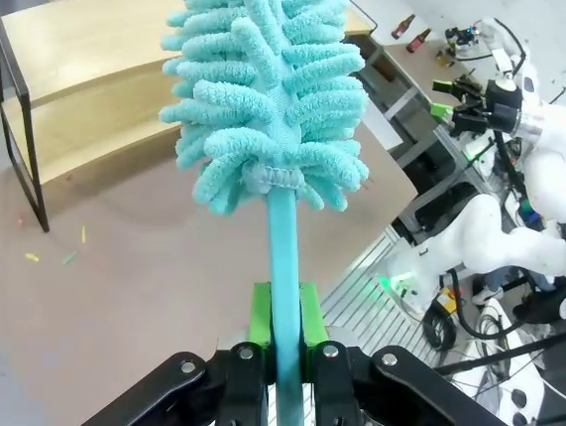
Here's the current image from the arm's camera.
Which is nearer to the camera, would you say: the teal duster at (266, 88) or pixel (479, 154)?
the teal duster at (266, 88)
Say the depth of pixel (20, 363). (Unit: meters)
0.454m
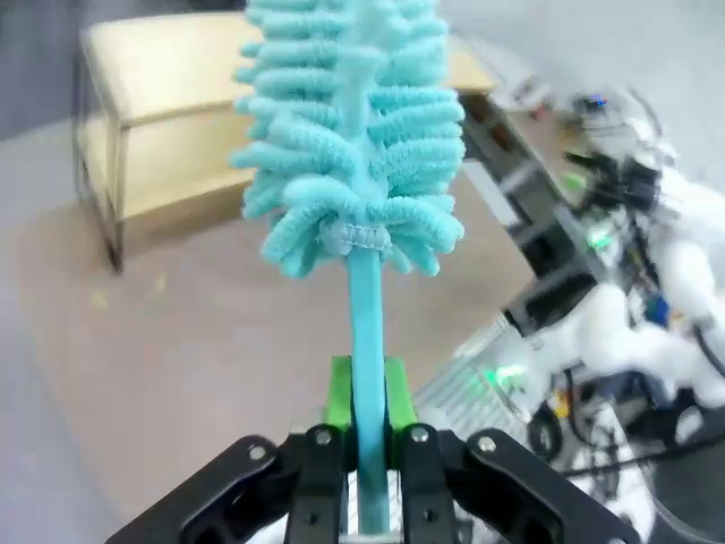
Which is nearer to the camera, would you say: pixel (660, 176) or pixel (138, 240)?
pixel (660, 176)
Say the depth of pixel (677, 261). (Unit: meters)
0.552m
